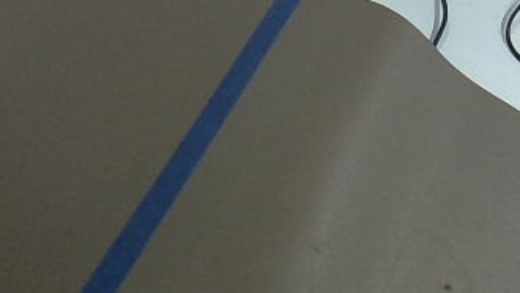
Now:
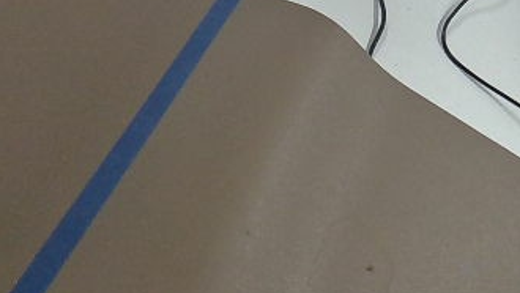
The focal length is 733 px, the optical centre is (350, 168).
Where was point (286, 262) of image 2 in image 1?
[357, 281]
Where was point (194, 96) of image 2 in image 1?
[256, 100]
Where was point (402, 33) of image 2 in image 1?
[465, 30]
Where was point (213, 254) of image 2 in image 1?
[280, 273]
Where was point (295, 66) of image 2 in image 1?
[362, 67]
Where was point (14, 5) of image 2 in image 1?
[66, 3]
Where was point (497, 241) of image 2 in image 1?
out of view
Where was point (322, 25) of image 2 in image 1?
[389, 22]
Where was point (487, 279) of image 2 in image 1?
out of view
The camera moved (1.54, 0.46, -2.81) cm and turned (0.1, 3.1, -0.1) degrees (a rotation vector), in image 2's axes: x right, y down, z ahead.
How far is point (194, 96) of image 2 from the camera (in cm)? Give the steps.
In image 1: (256, 100)
Lens distortion: small
Corrected for the turn = (256, 100) rotated by (-0.1, -3.1, 0.1) degrees = (216, 101)
Parallax in x = 216 - 194 = 22 px
Pixels from centre = 216 - 350 = -134 px
Depth = (focal length × move right - pixels from centre × move ahead) / parallax = (733 × 1.54 - (-134) × (-2.81)) / 22 = (1128.82 - 376.54) / 22 = 752.28 / 22 = 34.2 cm
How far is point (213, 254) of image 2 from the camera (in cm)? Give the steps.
In image 1: (280, 273)
Lens distortion: small
Corrected for the turn = (280, 273) rotated by (-0.1, -3.1, 0.1) degrees = (240, 275)
Parallax in x = 240 - 213 = 27 px
Pixels from centre = 240 - 350 = -110 px
Depth = (focal length × move right - pixels from centre × move ahead) / parallax = (733 × 1.54 - (-110) × (-2.81)) / 27 = (1128.82 - 309.1) / 27 = 819.72 / 27 = 30.4 cm
